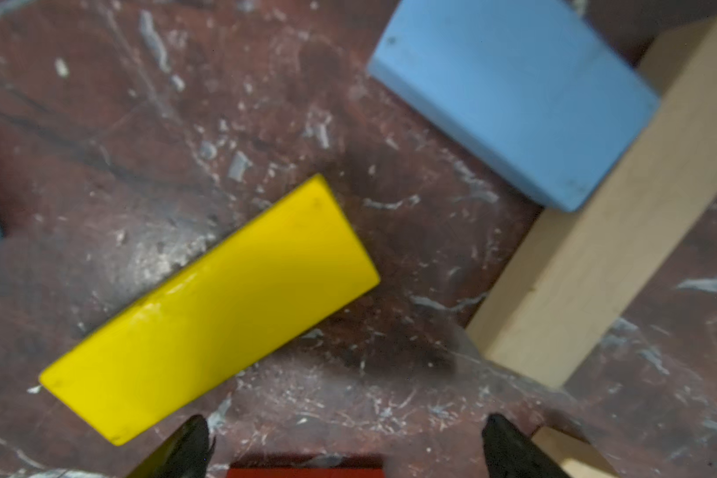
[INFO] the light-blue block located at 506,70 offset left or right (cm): right: 3
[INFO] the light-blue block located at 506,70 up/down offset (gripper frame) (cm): up: 9
